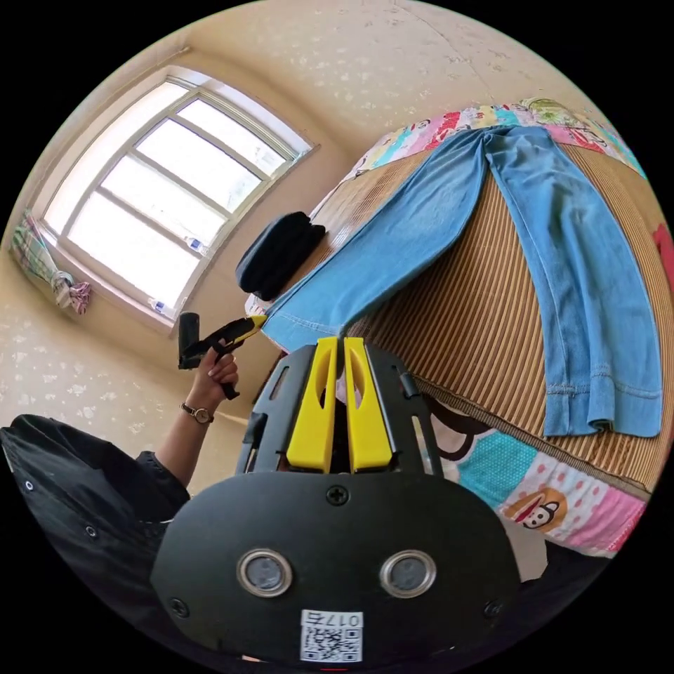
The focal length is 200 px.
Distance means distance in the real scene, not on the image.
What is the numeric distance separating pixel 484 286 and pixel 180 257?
171.9cm

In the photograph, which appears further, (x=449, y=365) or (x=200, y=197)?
(x=200, y=197)

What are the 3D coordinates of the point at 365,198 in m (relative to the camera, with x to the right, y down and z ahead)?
(0.102, -0.534, 0.606)

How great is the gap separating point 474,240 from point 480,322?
6.10 inches

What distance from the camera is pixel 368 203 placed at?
22.13 inches

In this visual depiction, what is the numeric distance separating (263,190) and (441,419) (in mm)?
1746

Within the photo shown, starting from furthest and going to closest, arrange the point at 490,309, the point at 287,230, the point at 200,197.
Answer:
the point at 200,197 → the point at 287,230 → the point at 490,309

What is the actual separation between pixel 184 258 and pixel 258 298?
3.092ft

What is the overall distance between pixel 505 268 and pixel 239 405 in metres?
1.83

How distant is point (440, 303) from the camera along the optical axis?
0.815 feet

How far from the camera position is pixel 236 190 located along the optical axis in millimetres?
1186

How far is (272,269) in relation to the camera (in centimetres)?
67.1

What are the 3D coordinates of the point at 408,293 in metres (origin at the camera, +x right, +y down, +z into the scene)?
(0.111, -0.079, 0.291)

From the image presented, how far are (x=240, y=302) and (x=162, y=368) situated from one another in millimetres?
776

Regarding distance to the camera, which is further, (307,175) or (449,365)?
(307,175)

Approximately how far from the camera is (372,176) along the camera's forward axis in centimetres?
68.3

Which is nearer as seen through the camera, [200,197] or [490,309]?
[490,309]

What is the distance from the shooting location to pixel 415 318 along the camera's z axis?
265 millimetres

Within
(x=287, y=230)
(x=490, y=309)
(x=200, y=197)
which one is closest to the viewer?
(x=490, y=309)

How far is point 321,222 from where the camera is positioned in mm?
781

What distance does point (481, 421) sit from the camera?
0.16m

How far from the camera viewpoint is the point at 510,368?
158 millimetres

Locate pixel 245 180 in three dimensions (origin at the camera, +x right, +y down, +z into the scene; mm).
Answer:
(-757, -1341, 1186)
